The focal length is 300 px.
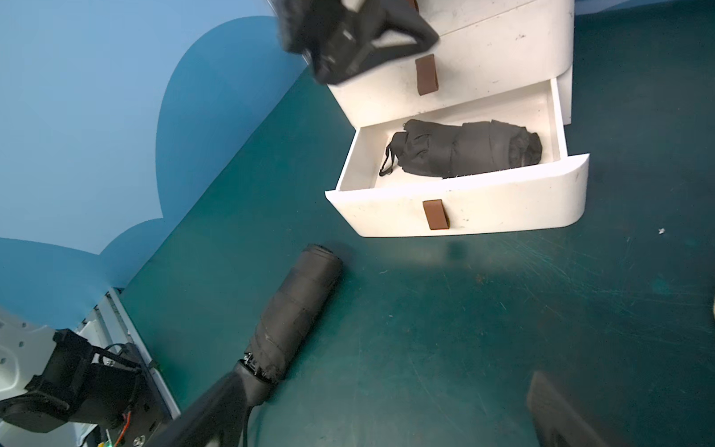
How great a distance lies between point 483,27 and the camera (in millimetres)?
276

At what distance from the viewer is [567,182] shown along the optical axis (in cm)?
24.7

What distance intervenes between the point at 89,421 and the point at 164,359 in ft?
0.322

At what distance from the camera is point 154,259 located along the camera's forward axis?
70.0 cm

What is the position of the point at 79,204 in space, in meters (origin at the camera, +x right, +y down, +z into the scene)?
(-0.542, -0.034, 0.636)

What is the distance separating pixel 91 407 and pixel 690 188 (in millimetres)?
710

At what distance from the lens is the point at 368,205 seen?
13.76 inches

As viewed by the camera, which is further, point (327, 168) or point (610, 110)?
point (327, 168)

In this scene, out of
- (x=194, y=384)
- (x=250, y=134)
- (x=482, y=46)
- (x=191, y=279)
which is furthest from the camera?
(x=250, y=134)

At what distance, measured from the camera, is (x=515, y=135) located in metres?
0.294

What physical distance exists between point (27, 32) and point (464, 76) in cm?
72.0

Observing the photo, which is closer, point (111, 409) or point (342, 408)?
point (342, 408)

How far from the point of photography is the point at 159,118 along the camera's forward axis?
0.697m

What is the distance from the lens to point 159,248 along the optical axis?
0.745 metres

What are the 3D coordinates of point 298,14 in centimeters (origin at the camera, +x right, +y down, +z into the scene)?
(-3.8, -12.8, 20.2)

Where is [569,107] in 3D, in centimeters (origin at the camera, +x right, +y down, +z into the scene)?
(24.6, -12.5, 32.7)

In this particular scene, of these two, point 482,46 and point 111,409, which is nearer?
point 482,46

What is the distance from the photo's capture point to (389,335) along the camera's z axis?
319 mm

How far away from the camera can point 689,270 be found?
0.220m

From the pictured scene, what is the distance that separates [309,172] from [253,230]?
145 millimetres

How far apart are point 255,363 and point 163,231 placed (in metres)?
0.535

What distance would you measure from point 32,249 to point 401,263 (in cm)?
69.6

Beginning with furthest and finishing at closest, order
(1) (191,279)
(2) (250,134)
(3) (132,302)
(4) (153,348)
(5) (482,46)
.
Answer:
(2) (250,134), (3) (132,302), (1) (191,279), (4) (153,348), (5) (482,46)
